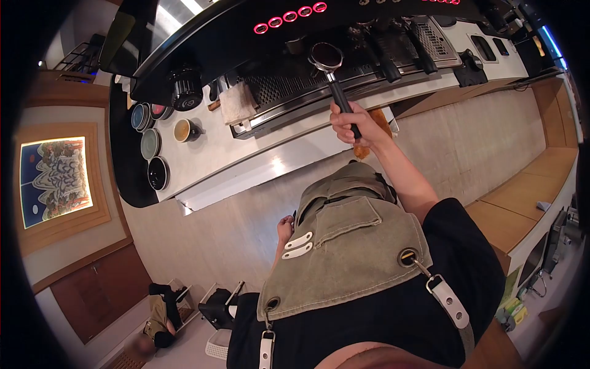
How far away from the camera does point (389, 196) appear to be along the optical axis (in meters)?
0.46

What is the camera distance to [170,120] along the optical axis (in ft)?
2.04

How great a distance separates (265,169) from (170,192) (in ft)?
1.47

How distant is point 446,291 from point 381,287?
7.9 centimetres

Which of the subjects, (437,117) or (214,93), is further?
(437,117)

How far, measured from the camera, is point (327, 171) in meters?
1.44

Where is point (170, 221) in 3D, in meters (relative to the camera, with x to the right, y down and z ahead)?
(-1.534, 0.410, 1.773)

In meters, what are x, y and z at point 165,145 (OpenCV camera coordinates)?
(-0.594, -0.175, 0.645)

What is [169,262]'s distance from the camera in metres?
1.89

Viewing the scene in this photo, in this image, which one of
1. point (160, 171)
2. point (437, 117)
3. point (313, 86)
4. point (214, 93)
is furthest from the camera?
point (437, 117)

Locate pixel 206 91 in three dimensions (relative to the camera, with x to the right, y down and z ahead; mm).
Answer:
(-346, -343, 557)

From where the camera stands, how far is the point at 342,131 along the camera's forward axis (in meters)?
0.37

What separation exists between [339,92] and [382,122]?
0.972 ft

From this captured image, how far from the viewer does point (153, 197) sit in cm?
69.6

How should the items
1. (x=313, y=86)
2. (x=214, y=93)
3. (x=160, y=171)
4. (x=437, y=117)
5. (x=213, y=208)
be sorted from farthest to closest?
1. (x=213, y=208)
2. (x=437, y=117)
3. (x=160, y=171)
4. (x=214, y=93)
5. (x=313, y=86)

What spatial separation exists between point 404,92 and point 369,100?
12.9 cm

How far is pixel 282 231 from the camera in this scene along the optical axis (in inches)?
27.39

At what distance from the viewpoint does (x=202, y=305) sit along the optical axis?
135.4cm

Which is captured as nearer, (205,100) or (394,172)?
(394,172)

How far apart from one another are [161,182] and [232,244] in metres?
1.16

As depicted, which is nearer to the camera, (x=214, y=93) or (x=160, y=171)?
(x=214, y=93)

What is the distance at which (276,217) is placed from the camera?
154.9cm

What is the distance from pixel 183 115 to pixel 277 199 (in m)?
1.04
